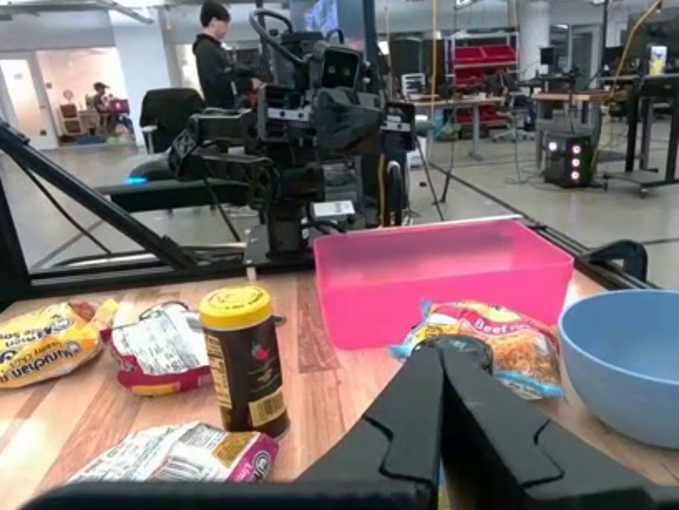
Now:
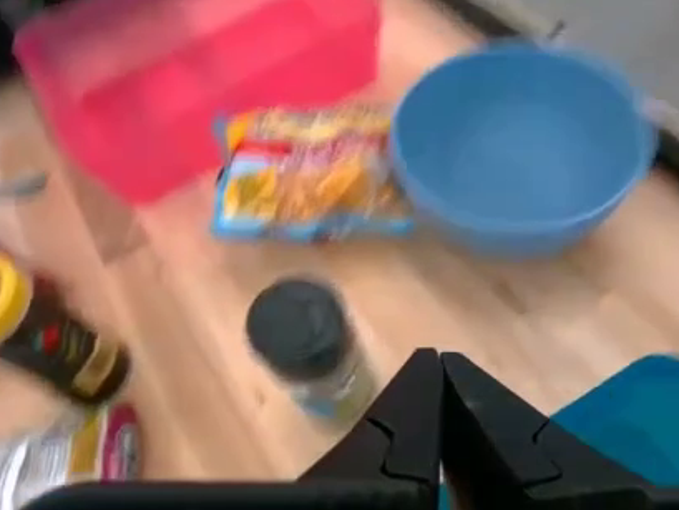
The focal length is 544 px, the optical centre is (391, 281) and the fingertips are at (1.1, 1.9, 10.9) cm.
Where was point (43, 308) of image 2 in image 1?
[270, 331]
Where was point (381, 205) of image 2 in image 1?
[538, 369]
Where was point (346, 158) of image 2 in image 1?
[517, 334]
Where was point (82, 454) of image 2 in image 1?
[228, 449]
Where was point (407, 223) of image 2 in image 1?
[558, 390]
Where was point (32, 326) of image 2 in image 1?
[259, 335]
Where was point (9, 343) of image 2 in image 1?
[241, 334]
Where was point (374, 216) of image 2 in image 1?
[530, 376]
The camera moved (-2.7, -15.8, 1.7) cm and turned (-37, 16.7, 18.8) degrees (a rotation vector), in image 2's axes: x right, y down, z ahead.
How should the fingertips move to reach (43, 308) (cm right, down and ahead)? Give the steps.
Same point in image 1: (270, 331)
Lens distortion: small
With the camera's turn undone = (270, 331) rotated by (37, -16.7, -18.8) degrees = (11, 16)
Shift in y = 16 - 308 = -292 px
Pixels from centre = 16 - 281 = -265 px
Depth = (focal length * move down - pixels from centre * move ahead) / shift = (544 * (-15.8) - (-265) * 1.7) / (-292) = (-8595.2 - (-450.5)) / (-292) = -8144.7 / (-292) = 27.9 cm
Right of the camera ≈ -18.0 cm
Down from the camera ≈ 1.4 cm
Offset = (right, down, depth) - fingertips = (-18.0, 1.4, 27.9) - (1.1, 1.9, 10.9) = (-19.1, -0.5, 17.0) cm
Between the fingers? no
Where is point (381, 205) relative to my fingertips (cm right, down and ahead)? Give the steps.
Same point in image 1: (538, 369)
Lens distortion: small
With the camera's turn undone = (538, 369) rotated by (37, -16.7, -18.8) degrees = (340, -31)
Shift in y = -31 - 205 = -236 px
Pixels from centre = -31 - 281 = -312 px
Depth = (focal length * move down - pixels from centre * move ahead) / shift = (544 * (-15.8) - (-312) * 1.7) / (-236) = (-8595.2 - (-530.4)) / (-236) = -8064.8 / (-236) = 34.2 cm
Right of the camera = (x - centre x) * depth / focal length = (381 - 391) * 34.2 / 544 = -0.6 cm
Down from the camera = (y - centre y) * depth / focal length = (205 - 281) * 34.2 / 544 = -4.8 cm
Offset = (right, down, depth) - fingertips = (-0.6, -4.8, 34.2) - (1.1, 1.9, 10.9) = (-1.7, -6.7, 23.3) cm
Between the fingers? no
